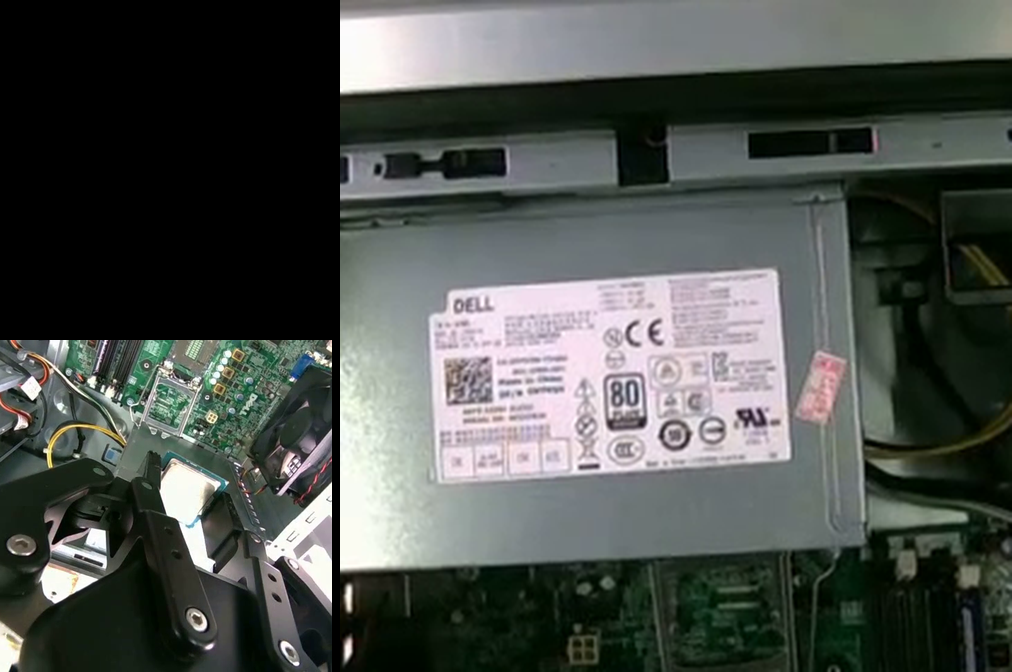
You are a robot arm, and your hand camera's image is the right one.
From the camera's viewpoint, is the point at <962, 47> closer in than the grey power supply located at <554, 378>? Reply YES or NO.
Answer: NO
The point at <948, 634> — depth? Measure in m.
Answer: 0.332 m
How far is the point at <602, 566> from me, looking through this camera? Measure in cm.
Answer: 34.3 cm
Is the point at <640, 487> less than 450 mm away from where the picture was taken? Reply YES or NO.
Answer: YES
